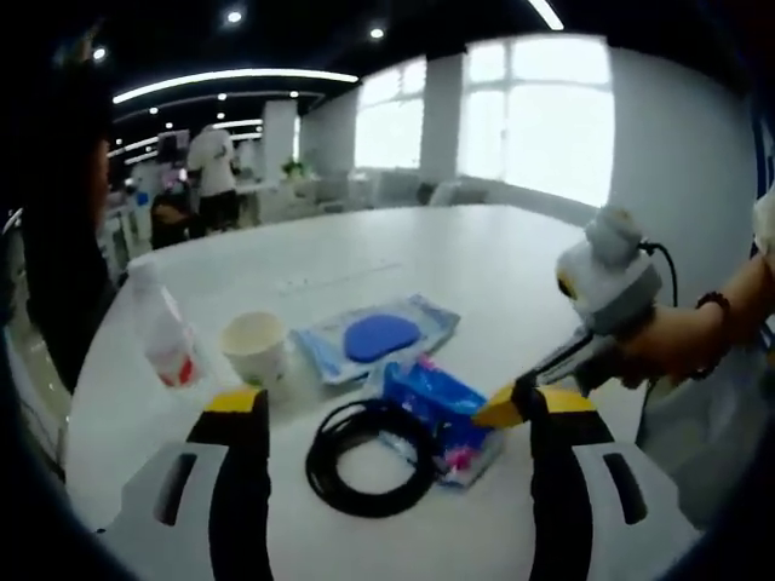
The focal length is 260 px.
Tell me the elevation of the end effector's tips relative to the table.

About 12.4 cm.

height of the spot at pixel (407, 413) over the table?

About 2.3 cm.

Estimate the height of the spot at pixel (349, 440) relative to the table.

About 0.0 cm.

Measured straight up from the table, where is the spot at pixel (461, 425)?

About 3.0 cm.

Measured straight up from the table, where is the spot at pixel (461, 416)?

About 3.8 cm.

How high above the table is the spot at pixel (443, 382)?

About 3.0 cm.

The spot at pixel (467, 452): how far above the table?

About 1.7 cm.

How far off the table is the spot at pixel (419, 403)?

About 2.9 cm.

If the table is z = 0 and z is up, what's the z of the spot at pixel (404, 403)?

About 2.3 cm.

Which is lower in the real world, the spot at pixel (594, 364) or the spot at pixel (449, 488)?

The spot at pixel (449, 488).

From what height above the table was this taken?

About 22.5 cm.

